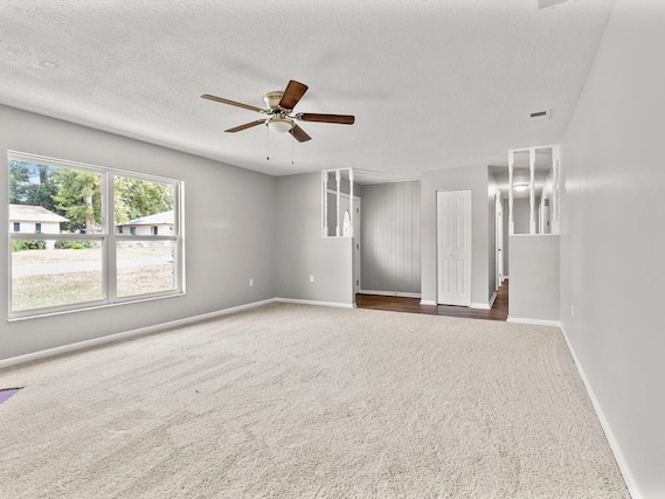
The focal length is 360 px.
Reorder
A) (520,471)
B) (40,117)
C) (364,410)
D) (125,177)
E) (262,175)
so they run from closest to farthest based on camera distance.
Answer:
(520,471)
(364,410)
(40,117)
(125,177)
(262,175)

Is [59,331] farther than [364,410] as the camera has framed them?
Yes

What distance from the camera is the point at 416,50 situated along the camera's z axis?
7.82ft

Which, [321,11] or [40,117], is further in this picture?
[40,117]

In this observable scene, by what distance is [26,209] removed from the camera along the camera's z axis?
145 inches

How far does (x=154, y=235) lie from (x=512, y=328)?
16.0ft

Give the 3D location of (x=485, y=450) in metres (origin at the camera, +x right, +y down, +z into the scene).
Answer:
(0.83, 1.09, 1.91)

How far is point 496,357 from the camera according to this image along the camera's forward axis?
11.3 ft

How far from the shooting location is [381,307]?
6.19 metres

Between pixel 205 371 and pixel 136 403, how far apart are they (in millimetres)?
693

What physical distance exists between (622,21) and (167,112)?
3604mm

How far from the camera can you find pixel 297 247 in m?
6.86

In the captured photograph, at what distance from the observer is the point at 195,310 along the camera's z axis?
17.7 feet

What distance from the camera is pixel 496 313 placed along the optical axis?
552cm

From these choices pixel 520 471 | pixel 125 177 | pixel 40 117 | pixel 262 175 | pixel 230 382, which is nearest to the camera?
pixel 520 471

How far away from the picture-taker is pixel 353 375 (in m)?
3.05

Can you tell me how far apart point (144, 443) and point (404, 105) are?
3282 mm

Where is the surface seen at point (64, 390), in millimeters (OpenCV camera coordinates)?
(-2070, 1098, 2873)

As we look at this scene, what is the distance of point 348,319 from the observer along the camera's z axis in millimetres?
5283

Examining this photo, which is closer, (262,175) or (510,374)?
(510,374)

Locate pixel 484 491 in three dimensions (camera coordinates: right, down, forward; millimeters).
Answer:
(688, 1093, 1592)

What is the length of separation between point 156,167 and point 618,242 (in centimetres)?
499

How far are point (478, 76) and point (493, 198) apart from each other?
4336 millimetres
